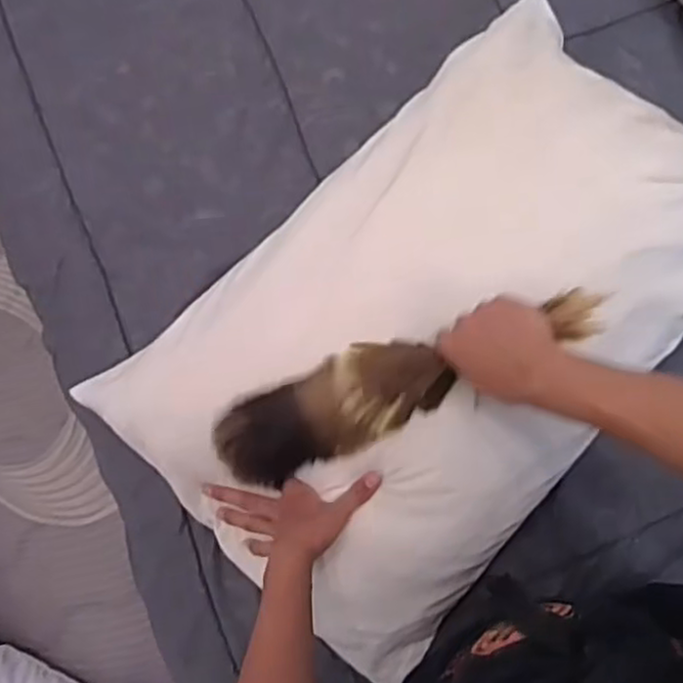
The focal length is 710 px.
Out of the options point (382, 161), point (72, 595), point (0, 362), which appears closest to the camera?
point (382, 161)

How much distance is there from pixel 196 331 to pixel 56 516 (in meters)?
0.585

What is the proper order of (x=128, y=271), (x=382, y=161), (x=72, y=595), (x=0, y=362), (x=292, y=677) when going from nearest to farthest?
(x=292, y=677)
(x=382, y=161)
(x=128, y=271)
(x=72, y=595)
(x=0, y=362)

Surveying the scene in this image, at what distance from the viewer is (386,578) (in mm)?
657

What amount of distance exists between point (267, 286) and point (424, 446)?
0.701 ft

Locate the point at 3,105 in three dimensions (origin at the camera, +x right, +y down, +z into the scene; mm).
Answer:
(-408, -285, 916)

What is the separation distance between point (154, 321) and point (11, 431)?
0.453 metres

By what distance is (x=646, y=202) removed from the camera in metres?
0.645

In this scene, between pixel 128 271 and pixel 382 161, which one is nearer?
pixel 382 161

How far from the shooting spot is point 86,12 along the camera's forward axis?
0.924 m

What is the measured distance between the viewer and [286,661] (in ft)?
1.698

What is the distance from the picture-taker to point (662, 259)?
0.658 meters

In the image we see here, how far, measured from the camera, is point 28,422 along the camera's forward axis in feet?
3.763

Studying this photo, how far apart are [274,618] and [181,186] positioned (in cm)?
53.3

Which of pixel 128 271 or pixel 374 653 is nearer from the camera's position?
pixel 374 653

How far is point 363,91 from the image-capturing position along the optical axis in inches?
34.92

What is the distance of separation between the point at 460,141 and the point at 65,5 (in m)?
0.562

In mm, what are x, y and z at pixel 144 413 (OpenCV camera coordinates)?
(-192, 71, 710)

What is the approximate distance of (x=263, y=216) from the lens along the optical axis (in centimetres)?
85.7

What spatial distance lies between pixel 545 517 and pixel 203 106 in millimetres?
625

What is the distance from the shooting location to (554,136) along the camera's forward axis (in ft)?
2.184

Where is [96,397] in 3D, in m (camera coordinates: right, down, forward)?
(-0.249, 0.058, 0.746)

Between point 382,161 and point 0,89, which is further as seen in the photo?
point 0,89
